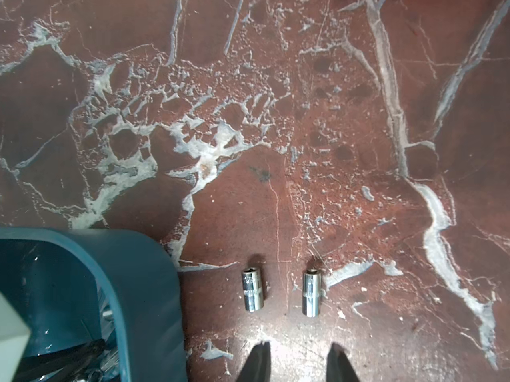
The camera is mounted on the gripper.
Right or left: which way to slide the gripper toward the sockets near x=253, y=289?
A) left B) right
A) left
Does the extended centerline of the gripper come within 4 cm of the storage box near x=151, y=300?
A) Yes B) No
B) No
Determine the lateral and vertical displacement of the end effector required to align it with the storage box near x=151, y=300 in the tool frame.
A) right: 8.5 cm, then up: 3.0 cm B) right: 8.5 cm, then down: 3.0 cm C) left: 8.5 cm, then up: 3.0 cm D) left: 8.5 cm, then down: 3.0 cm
D) left: 8.5 cm, then down: 3.0 cm
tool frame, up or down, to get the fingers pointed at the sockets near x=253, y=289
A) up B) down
B) down
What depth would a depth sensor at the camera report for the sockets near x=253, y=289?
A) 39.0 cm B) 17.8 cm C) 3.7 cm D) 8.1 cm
B) 17.8 cm
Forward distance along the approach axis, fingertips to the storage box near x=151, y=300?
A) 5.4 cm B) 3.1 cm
A) 5.4 cm
